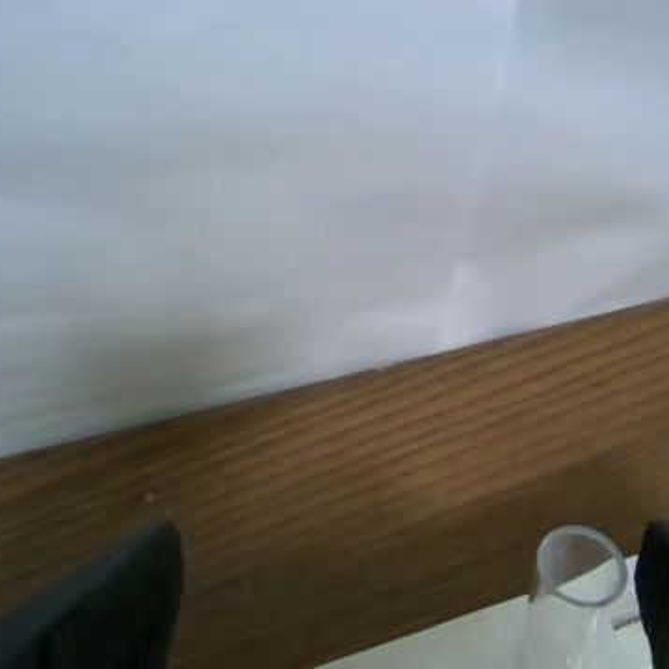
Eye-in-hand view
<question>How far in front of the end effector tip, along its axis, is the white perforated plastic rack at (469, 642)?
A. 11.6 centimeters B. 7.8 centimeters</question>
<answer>B</answer>
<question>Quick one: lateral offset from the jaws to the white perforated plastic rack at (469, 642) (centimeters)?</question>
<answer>1.8 centimeters to the right</answer>
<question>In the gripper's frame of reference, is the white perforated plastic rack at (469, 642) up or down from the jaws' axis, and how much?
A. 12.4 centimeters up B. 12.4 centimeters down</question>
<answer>B</answer>
